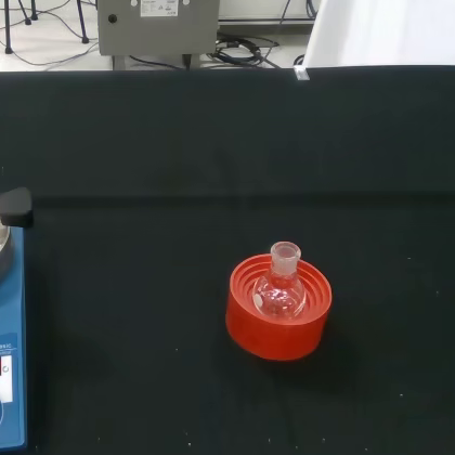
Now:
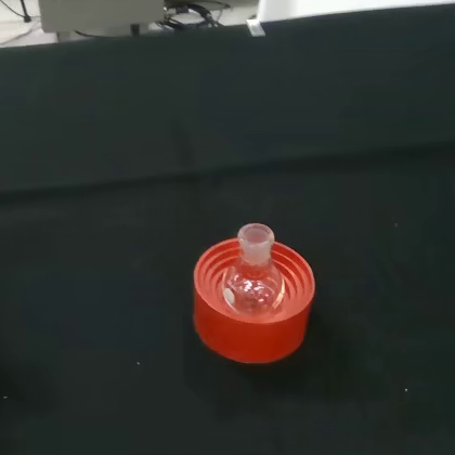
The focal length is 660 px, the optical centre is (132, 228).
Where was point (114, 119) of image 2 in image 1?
[169, 143]
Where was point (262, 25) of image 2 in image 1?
[308, 71]
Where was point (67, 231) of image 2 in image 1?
[123, 234]
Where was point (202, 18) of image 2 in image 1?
[251, 54]
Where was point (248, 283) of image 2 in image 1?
[275, 292]
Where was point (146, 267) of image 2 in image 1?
[189, 271]
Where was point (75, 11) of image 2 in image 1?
[132, 38]
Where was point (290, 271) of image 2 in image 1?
[312, 285]
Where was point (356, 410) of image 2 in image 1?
[356, 404]
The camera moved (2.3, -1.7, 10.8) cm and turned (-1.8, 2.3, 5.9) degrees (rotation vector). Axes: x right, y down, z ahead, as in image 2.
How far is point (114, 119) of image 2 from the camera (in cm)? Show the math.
Match in image 1: (169, 143)
Lens distortion: small
Corrected for the turn = (169, 143) rotated by (1.8, -2.3, -5.9) degrees = (133, 120)
Disparity in x = 133 - 114 = 19 px
Pixels from centre = 133 - 132 = 1 px
Depth = (focal length × move right - pixels from centre × move ahead) / disparity = (660 × 2.3 - 1 × 10.8) / 19 = (1518 - 10.8) / 19 = 1507.2 / 19 = 79.3 cm
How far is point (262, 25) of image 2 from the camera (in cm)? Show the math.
Match in image 1: (308, 71)
Lens distortion: small
Corrected for the turn = (308, 71) rotated by (1.8, -2.3, -5.9) degrees = (263, 35)
Disparity in y = 35 - 25 = 10 px
Pixels from centre = 35 - 228 = -193 px
Depth = (focal length × move down - pixels from centre × move ahead) / disparity = (660 × (-1.7) - (-193) × 10.8) / 10 = (-1122 - (-2084.4)) / 10 = 962.4 / 10 = 96.2 cm
